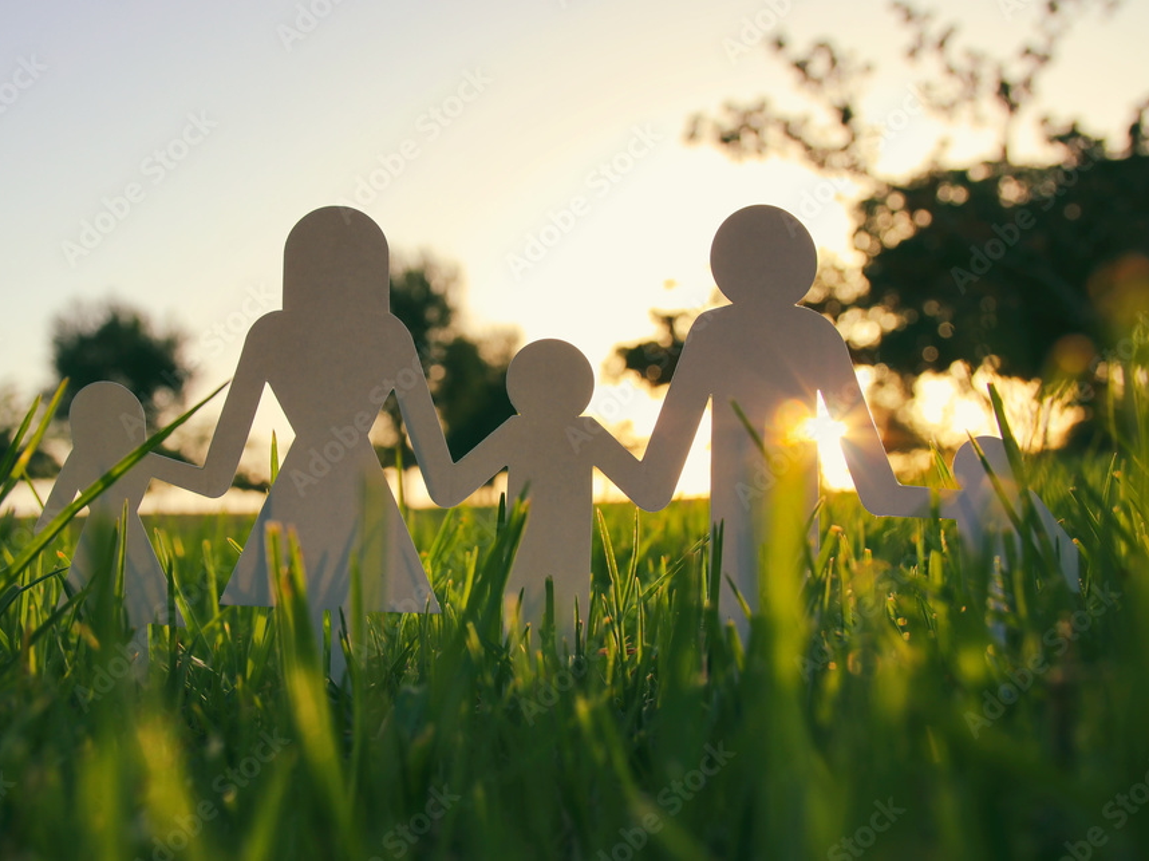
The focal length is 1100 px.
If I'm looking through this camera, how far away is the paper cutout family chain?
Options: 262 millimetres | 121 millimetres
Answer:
262 millimetres
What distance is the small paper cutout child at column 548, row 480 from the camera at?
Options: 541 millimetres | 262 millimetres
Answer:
262 millimetres
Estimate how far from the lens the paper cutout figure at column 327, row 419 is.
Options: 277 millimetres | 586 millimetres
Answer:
277 millimetres
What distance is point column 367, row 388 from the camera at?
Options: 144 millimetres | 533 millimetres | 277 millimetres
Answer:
277 millimetres
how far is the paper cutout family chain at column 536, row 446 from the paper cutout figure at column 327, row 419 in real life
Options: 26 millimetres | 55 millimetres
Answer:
55 millimetres
